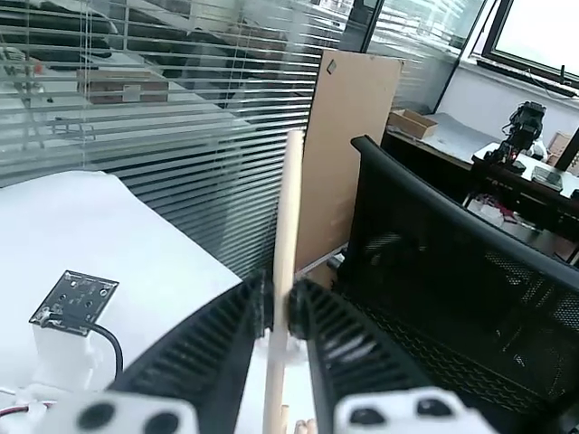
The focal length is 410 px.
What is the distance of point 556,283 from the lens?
42.9 centimetres

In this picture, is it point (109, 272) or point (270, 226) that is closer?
point (109, 272)

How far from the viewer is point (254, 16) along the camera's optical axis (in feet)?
2.82

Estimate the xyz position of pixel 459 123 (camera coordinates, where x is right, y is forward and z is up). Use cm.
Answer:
(73.1, 186.4, 42.8)

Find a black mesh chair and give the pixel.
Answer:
(451, 299)

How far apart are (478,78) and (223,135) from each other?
139.2 centimetres

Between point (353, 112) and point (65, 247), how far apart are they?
2.715 ft

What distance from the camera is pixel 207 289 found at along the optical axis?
520mm

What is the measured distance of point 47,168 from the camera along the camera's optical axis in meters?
0.66

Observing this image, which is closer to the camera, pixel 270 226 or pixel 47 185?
pixel 47 185

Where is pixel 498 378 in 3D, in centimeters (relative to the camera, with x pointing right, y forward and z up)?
(28.1, 57.4, -22.6)

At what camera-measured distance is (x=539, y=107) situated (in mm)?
1040

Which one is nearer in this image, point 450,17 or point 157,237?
point 157,237

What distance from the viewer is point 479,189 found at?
3.806ft

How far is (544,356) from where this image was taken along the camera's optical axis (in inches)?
20.11

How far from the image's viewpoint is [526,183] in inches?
41.63

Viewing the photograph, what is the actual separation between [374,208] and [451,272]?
0.15 metres

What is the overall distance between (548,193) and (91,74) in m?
1.05
